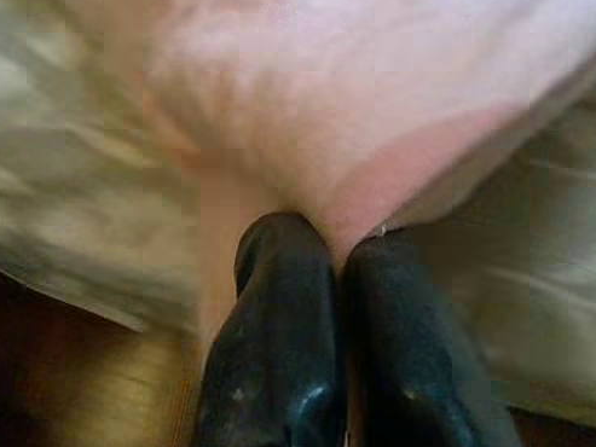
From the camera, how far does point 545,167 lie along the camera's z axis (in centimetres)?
17.3

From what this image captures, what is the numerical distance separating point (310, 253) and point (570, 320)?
0.489 ft

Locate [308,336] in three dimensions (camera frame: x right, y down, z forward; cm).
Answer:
(0.1, 1.4, 6.0)

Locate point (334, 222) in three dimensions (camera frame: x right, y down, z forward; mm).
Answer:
(6, 0, 78)

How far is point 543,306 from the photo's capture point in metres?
0.18

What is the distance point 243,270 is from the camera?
0.08 meters

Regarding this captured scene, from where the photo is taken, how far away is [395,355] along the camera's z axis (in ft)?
0.19

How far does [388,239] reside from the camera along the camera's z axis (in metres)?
0.08

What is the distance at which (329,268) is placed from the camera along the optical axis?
0.07 metres

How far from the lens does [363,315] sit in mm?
66

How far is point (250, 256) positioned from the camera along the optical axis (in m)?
0.08

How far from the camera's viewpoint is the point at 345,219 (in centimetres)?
7.8

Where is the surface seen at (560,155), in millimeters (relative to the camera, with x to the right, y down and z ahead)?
(95, -25, 174)

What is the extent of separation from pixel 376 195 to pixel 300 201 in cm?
1.3
